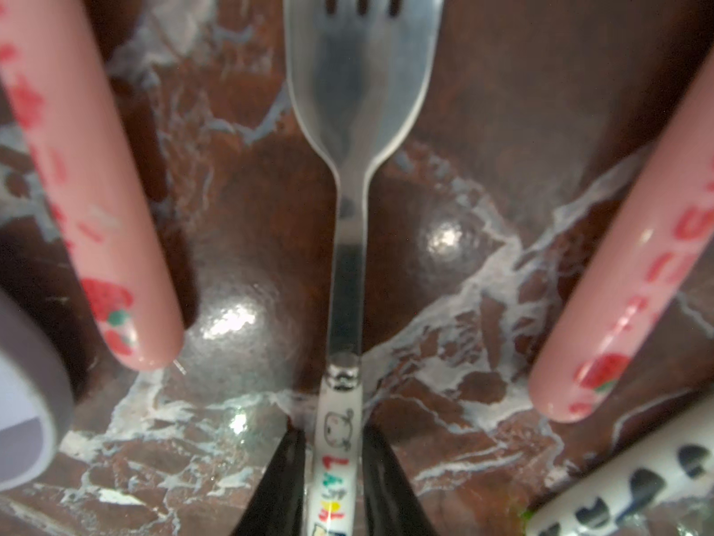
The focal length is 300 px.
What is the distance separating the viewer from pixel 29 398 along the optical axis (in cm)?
6.1

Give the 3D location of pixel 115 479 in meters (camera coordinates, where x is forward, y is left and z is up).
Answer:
(0.101, 0.087, -0.071)

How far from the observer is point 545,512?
0.365 ft

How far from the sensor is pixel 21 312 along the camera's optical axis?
6.3 cm

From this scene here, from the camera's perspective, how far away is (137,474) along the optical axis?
0.327ft

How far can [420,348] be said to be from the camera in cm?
7.9

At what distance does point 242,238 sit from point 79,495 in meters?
0.124

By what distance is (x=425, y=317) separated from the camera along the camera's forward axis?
7.5 cm

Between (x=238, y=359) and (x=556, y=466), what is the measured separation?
10.8cm

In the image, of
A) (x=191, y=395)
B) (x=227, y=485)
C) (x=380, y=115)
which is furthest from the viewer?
(x=227, y=485)

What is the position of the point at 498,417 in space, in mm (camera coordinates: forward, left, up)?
(93, -42, -42)

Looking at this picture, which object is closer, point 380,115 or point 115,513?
point 380,115

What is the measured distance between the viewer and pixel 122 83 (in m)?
0.049

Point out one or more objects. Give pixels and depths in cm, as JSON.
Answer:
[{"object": "fork", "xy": [358, 93], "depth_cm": 5.2}, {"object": "cow-pattern handle", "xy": [655, 474], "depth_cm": 9.4}]

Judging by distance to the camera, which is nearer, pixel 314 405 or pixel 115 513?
pixel 314 405

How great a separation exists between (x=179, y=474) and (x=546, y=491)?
0.130m

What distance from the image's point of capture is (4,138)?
0.170 ft

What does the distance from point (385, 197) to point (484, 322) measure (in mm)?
39
